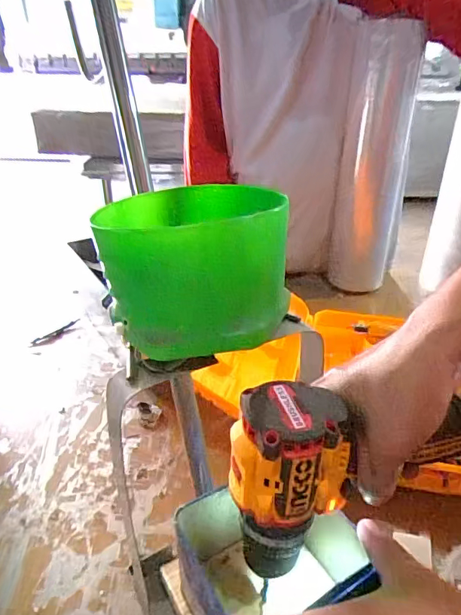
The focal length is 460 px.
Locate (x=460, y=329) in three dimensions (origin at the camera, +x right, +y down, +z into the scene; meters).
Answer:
(0.131, 0.013, 0.262)

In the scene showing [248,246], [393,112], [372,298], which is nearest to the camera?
[248,246]

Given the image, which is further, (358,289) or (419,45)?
(358,289)

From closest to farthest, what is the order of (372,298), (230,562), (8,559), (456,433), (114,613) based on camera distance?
(456,433)
(230,562)
(114,613)
(8,559)
(372,298)

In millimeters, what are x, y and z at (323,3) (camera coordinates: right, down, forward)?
(160, -521, 788)

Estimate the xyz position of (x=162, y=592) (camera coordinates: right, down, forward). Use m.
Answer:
(-0.060, 0.251, 0.405)

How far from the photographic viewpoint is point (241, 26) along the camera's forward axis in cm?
89.8

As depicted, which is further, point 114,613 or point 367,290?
point 367,290

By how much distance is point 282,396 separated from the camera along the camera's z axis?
0.28 meters

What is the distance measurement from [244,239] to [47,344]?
684 millimetres

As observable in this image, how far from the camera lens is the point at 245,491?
0.28 metres

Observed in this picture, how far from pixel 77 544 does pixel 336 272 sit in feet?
2.41

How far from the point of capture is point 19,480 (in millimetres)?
583

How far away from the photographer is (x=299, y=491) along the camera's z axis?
0.27 meters

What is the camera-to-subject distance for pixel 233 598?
0.37 metres

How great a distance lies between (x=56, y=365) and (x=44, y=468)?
0.23m

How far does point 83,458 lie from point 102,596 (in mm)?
188

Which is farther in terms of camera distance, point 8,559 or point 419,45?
point 419,45

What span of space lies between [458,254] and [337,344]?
208.8 centimetres

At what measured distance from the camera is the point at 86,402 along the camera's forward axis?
27.79 inches

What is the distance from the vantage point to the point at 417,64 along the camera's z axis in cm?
77.3

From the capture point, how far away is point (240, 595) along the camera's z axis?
0.38 meters

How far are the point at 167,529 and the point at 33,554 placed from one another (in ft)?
0.48
